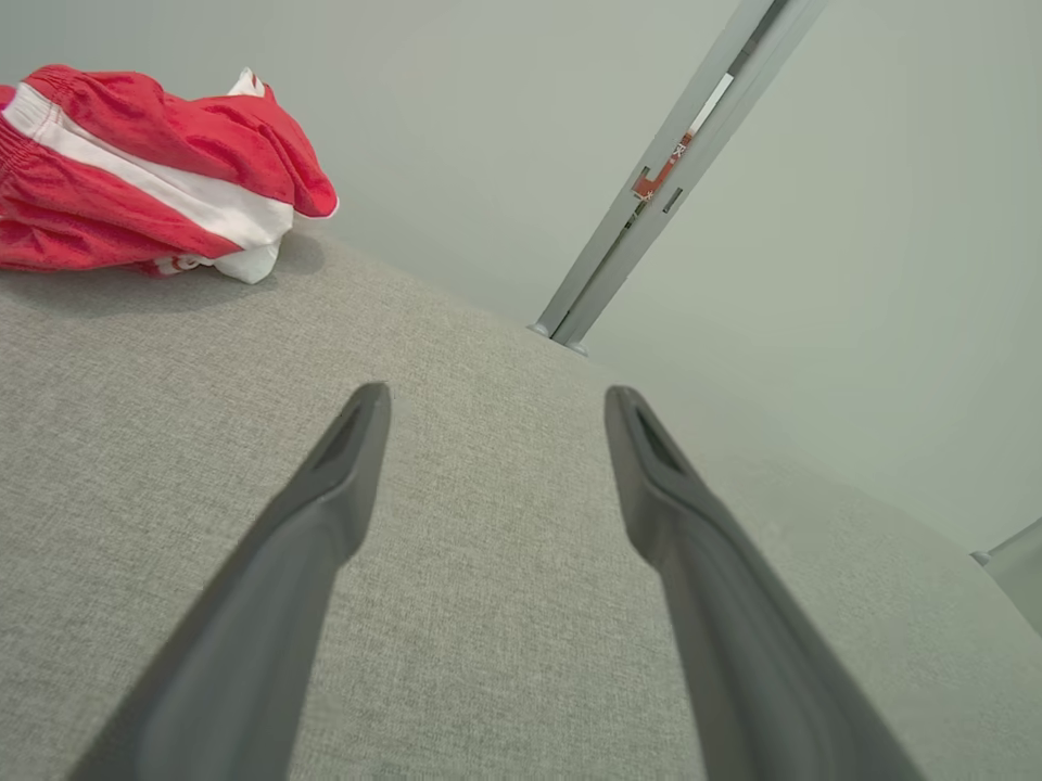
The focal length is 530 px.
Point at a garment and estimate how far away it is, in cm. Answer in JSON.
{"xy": [37, 162], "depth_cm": 21.5}
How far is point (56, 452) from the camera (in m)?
0.20
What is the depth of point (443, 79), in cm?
62.7
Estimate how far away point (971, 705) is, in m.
0.34
